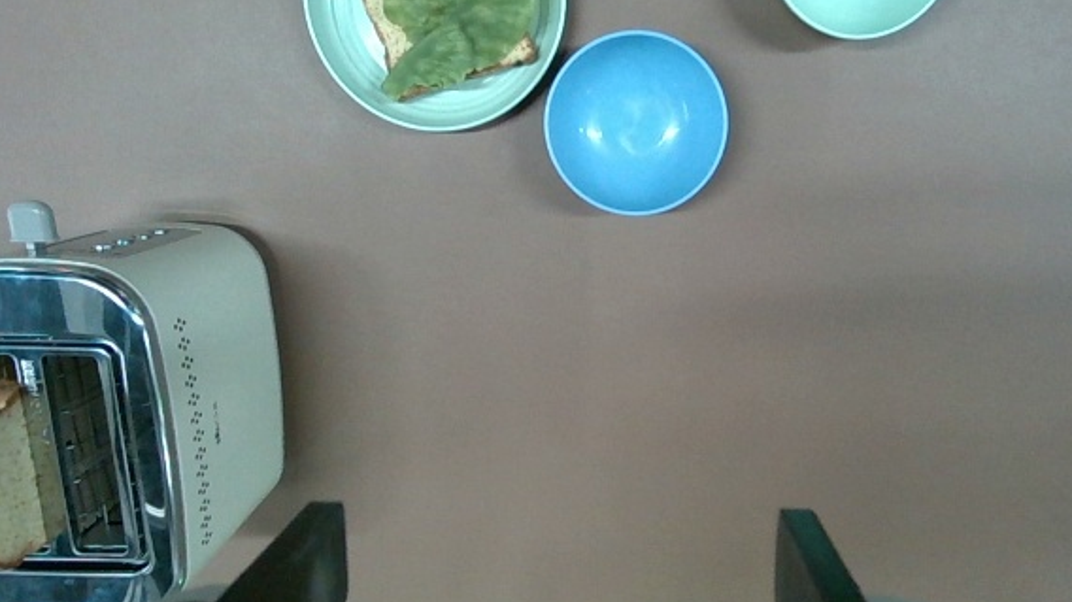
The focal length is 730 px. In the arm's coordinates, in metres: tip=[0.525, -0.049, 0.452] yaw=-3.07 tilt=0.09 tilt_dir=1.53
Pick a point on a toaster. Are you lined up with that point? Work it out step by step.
Toaster: pixel (138, 350)
Where the gripper would land: (601, 248)
Gap right in the picture: about -0.286 m
Gap up in the picture: about -0.033 m
Picture right, in the arm's axes = (cos(yaw), sin(yaw)) = (cos(-3.07), sin(-3.07)) = (-0.997, -0.072)
Picture up, in the arm's axes = (-sin(yaw), cos(yaw)) = (0.072, -0.997)
Move = gap right * picture right + gap up * picture up = -0.286 * (-0.997, -0.072) + (-0.033) * (0.072, -0.997) = (0.283, 0.053) m
Goal = tip + move = (0.525, -0.049) + (0.283, 0.053) = (0.808, 0.004) m
Distance to move = sqrt(0.283^2 + 0.053^2) = 0.288 m
Lined up (within 0.02 m)? 0.288 >= 0.02, so no
